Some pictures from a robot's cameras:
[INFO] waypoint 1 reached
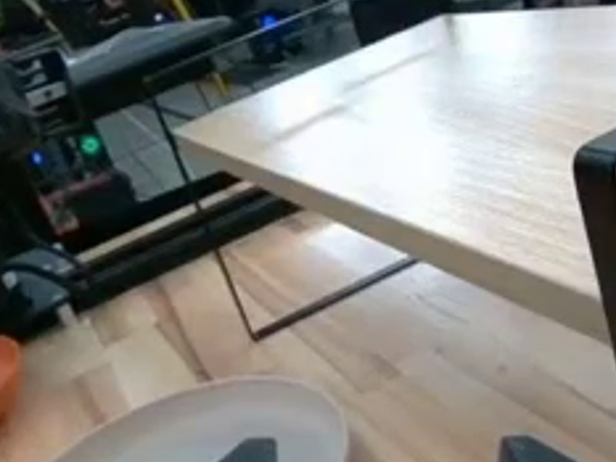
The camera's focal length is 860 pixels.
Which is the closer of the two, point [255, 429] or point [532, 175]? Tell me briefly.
Point [532, 175], by the look of it.

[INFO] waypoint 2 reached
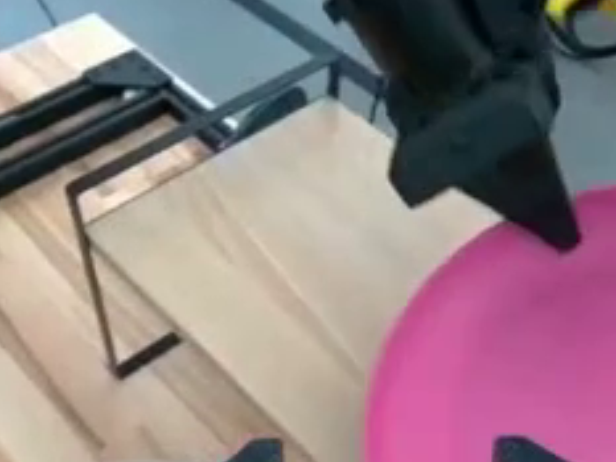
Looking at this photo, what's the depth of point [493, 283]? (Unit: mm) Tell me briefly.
Roughly 416 mm.

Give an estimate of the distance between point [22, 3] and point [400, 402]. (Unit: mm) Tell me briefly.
About 2467 mm, straight-line.

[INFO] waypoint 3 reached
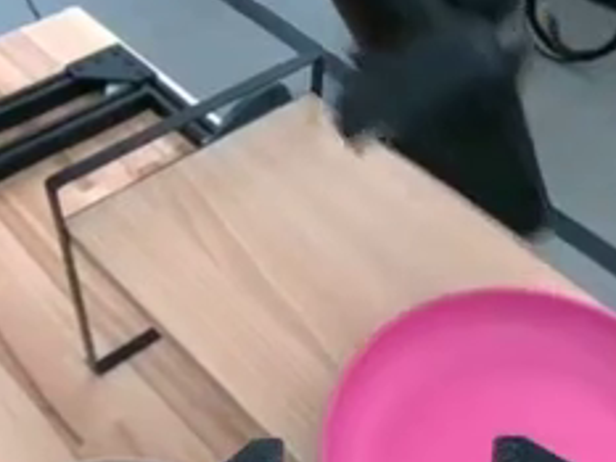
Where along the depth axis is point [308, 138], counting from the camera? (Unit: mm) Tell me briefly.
Approximately 581 mm.

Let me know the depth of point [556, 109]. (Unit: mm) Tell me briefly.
Estimated at 2298 mm.

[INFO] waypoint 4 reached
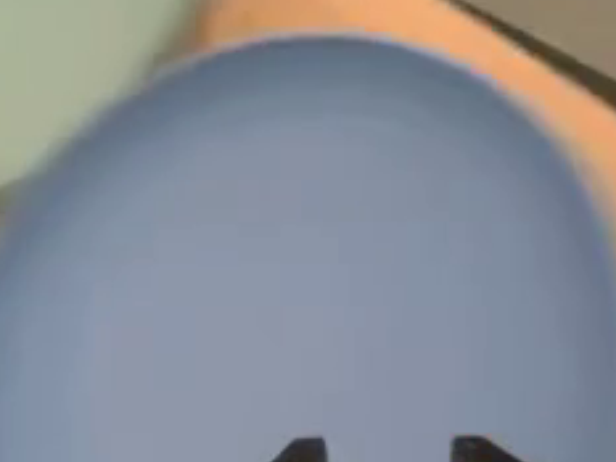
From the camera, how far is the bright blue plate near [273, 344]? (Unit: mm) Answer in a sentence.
It's about 283 mm away.

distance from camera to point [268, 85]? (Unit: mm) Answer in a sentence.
I'd estimate 302 mm.

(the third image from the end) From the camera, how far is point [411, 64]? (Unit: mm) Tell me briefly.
About 346 mm.

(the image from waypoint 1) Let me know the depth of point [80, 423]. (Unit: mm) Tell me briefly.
Looks like 538 mm.

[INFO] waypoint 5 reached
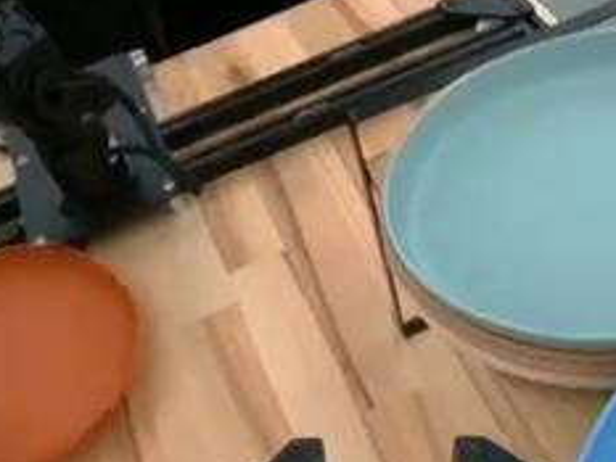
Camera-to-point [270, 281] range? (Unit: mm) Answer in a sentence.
Point [270, 281] sits about 621 mm away.

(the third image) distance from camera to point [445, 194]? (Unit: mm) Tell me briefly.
Roughly 549 mm.

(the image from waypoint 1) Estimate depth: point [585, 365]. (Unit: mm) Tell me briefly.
Around 417 mm.

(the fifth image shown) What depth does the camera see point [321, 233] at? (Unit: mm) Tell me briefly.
Somewhere near 642 mm.

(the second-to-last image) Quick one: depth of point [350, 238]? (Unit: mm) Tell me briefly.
287 mm, roughly.

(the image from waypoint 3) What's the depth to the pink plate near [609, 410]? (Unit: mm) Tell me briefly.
Close to 417 mm.

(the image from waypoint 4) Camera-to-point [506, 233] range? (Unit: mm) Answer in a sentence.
The camera is 260 mm from point [506, 233].

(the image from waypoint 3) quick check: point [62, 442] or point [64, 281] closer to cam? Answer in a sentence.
Point [62, 442] is closest.

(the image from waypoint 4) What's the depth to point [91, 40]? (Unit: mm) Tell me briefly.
About 385 mm from the camera.

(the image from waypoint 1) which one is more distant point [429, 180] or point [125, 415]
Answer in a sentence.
Point [125, 415] is deeper.

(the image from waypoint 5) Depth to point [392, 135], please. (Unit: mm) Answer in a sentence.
The camera is 699 mm from point [392, 135].

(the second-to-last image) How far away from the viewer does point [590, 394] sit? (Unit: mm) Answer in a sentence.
The camera is 226 mm from point [590, 394].

